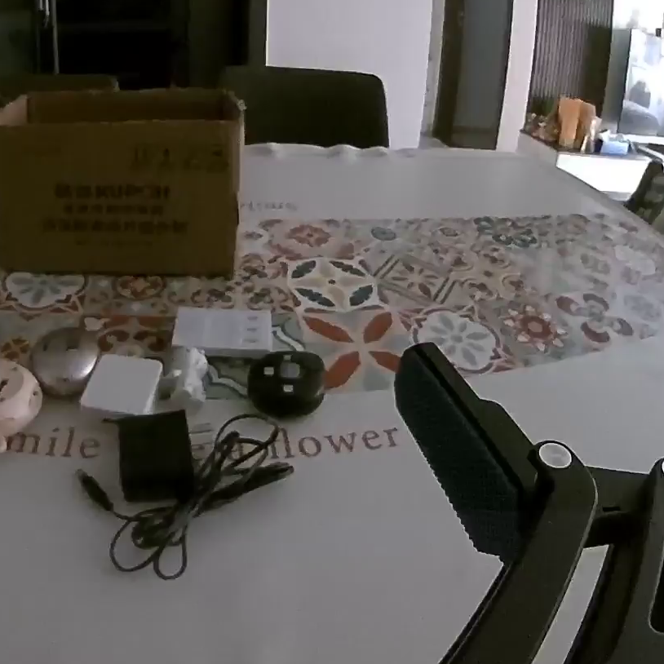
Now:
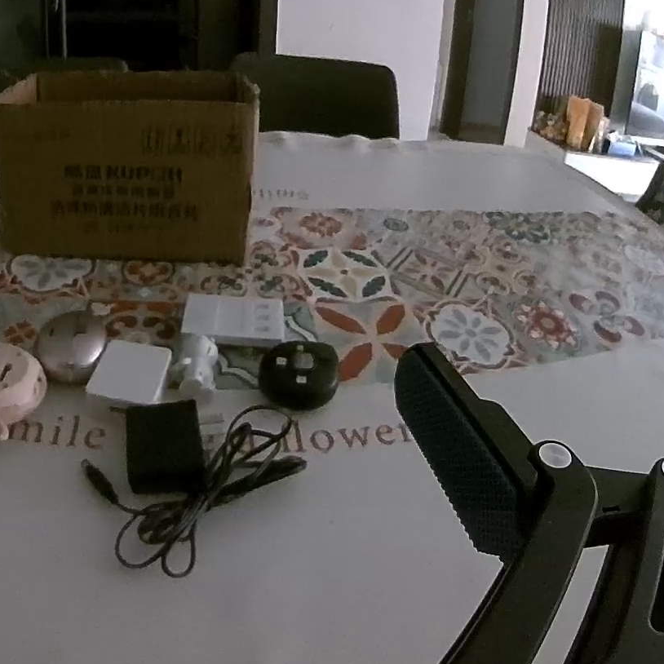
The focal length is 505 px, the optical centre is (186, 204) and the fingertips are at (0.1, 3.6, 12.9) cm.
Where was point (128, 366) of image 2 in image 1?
[120, 378]
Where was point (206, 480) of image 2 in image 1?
[196, 486]
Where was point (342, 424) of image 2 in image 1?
[329, 431]
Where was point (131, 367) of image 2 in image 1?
[123, 379]
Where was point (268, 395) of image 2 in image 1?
[256, 404]
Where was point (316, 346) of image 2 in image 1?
[303, 356]
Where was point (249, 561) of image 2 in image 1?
[240, 563]
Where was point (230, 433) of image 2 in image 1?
[219, 441]
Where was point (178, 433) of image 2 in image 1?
[169, 442]
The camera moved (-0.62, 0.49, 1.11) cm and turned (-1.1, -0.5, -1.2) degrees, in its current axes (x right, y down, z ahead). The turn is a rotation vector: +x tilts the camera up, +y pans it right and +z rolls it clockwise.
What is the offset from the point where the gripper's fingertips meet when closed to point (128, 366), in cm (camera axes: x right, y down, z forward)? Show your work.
Match in image 1: (120, 378)
Lens distortion: small
Without the rotation = (120, 378) rotated by (1.1, 0.5, 1.2) degrees = (121, 366)
Disparity in x = 121 - 128 = -7 px, too small to triangulate
Depth by eye ≈ 30.8 cm
Right of the camera ≈ -3.7 cm
Down from the camera ≈ 10.3 cm
From the fingertips = (right, down, depth) - fingertips = (-3.7, 10.3, 30.8) - (0.1, 3.6, 12.9) = (-3.8, 6.7, 17.9) cm
Would closing now pinch that exact spot? no
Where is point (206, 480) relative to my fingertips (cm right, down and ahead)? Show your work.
Match in image 1: (196, 486)
Lens distortion: too large to triangulate
Depth by eye ≈ 22.7 cm
Right of the camera ≈ 1.0 cm
Down from the camera ≈ 13.9 cm
From the fingertips = (right, down, depth) - fingertips = (1.0, 13.9, 22.7) - (0.1, 3.6, 12.9) = (0.9, 10.3, 9.8) cm
Would closing now pinch that exact spot? no
